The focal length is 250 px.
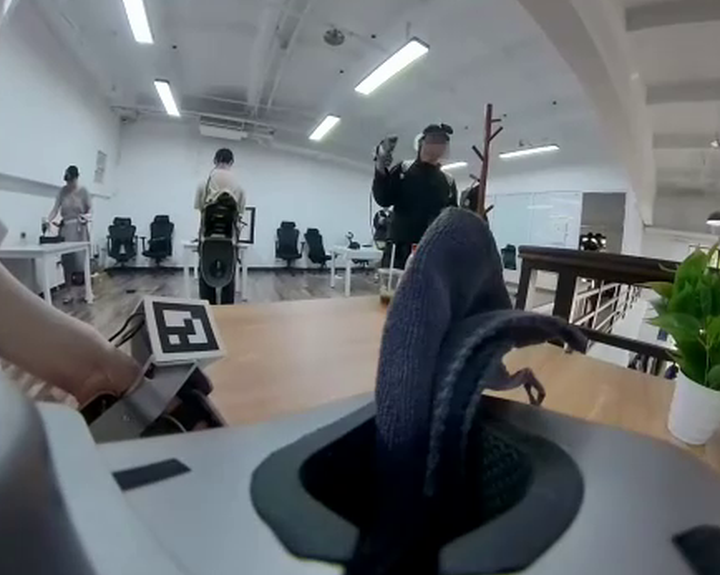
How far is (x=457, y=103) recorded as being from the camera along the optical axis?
12.315 feet

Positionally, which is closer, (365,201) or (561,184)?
(561,184)

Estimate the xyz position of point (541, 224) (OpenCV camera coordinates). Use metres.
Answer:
(3.878, -1.356, 4.386)

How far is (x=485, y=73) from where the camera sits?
2.74 meters

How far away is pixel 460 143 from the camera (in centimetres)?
515.3

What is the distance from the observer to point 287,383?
39.9 cm

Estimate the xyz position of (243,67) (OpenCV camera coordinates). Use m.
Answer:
(-2.021, -3.323, 3.071)

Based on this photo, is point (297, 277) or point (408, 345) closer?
point (408, 345)

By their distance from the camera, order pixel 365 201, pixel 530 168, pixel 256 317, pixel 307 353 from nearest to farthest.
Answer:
pixel 307 353, pixel 256 317, pixel 530 168, pixel 365 201

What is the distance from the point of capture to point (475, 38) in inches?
83.36

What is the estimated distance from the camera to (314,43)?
2697 mm

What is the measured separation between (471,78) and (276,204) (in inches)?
185.95

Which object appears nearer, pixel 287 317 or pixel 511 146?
pixel 287 317

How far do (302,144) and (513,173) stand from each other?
5.03m

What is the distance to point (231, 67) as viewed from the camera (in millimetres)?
3058

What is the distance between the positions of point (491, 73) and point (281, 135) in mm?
4512

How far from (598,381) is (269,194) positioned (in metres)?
6.22

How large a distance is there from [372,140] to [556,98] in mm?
4177

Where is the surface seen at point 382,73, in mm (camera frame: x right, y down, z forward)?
(129, -2326, 2210)

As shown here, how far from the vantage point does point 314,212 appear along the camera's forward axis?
5.97 m

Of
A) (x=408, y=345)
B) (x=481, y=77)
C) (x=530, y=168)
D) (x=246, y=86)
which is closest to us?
(x=408, y=345)

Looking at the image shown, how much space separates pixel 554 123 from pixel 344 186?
502.1 cm

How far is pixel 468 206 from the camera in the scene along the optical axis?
1114 mm
